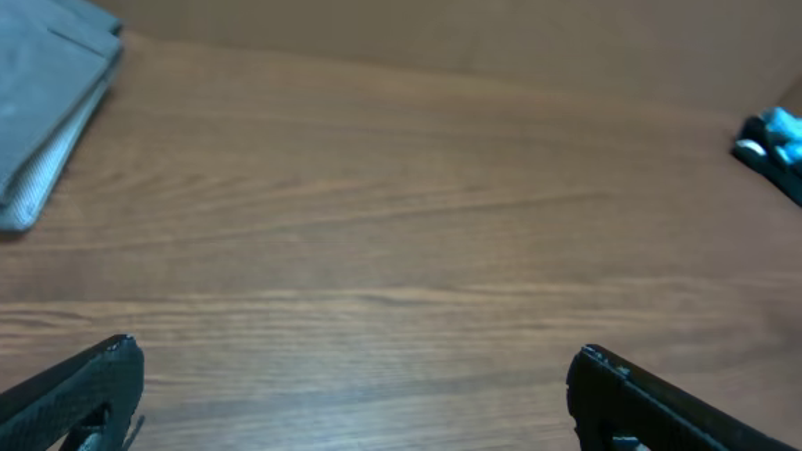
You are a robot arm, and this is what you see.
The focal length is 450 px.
* **jaw alignment to the grey cloth near (17, 46) (centimetres; count right and up as positive):** (-26.3, +2.9)
* **end effector approach offset of the grey cloth near (17, 46) (centimetres):** 28.8
